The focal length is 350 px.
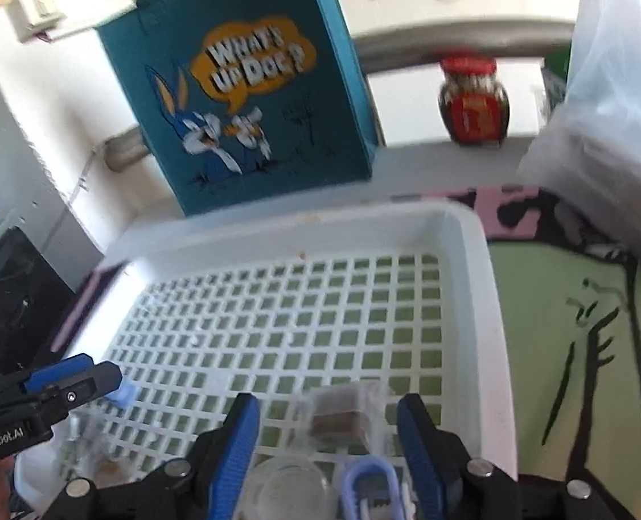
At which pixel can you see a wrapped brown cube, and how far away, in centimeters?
(341, 416), 13.8 centimeters

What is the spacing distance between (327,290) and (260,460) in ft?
0.383

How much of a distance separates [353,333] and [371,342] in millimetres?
13

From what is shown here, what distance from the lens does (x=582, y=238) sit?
0.673 ft

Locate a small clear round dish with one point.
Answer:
(288, 501)

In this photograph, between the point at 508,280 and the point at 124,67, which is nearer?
the point at 508,280

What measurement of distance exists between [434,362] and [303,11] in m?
0.319

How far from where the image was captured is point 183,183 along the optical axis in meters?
0.419

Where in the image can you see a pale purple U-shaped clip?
(349, 503)

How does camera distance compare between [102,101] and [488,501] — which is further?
[102,101]

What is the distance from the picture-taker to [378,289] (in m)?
0.216

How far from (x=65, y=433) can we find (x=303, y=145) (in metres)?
0.360

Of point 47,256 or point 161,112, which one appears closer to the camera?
point 161,112

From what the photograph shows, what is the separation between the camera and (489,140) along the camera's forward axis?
0.349 m

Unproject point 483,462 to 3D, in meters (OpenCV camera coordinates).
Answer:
(0.041, 0.050, 0.070)

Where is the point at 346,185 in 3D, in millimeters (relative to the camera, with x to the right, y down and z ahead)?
(28, -81, 370)

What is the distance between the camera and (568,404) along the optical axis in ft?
0.422

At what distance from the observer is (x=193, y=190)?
423mm

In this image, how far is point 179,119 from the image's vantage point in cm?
37.1

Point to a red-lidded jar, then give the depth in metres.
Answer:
[473,100], 0.326 metres

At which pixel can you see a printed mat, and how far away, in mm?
[612,359], 134 mm

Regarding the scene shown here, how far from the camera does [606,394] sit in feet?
0.402
